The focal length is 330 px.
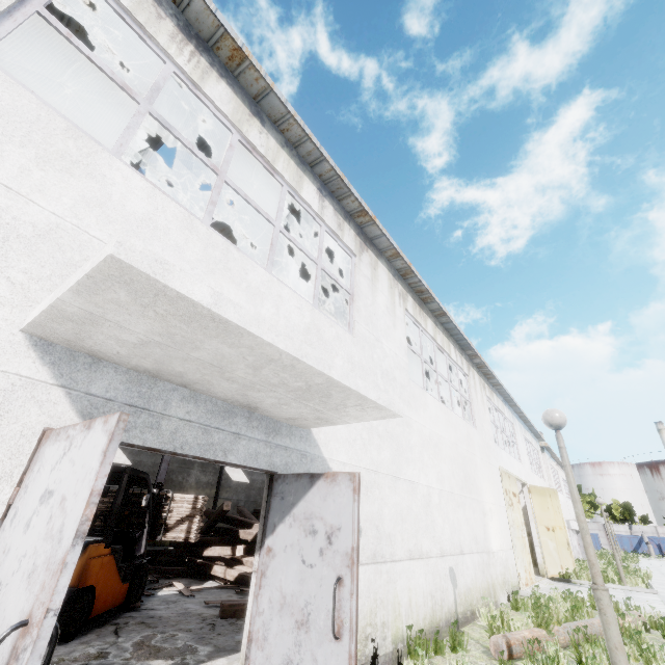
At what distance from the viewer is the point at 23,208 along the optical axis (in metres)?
2.64

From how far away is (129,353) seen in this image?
2676 millimetres

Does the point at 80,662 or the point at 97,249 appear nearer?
the point at 97,249

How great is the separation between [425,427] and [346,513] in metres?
5.38

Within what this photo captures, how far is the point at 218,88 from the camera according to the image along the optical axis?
16.3ft

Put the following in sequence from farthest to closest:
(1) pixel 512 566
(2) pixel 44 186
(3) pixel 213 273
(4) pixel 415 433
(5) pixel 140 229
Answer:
1. (1) pixel 512 566
2. (4) pixel 415 433
3. (3) pixel 213 273
4. (5) pixel 140 229
5. (2) pixel 44 186

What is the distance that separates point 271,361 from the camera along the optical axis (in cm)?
264

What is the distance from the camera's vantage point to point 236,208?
26.1 ft

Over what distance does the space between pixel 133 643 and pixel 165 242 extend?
226 inches

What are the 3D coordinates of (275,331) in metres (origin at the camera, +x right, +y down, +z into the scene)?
(-0.41, 0.00, 2.43)

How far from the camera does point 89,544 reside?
5098 millimetres

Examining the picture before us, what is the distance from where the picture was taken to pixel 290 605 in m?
3.17

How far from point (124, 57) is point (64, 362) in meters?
5.57

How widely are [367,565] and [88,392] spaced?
14.9ft

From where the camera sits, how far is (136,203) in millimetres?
3436

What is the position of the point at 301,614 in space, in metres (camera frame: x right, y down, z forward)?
(-0.28, 2.60, 3.06)

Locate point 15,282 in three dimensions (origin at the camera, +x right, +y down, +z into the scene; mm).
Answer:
(-2368, -376, 2480)

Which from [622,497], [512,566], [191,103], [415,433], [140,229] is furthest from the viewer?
[622,497]

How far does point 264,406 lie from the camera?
3766mm

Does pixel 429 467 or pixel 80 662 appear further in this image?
pixel 429 467

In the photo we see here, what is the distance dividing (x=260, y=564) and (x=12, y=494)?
2422 millimetres

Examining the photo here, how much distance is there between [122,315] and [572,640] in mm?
8124
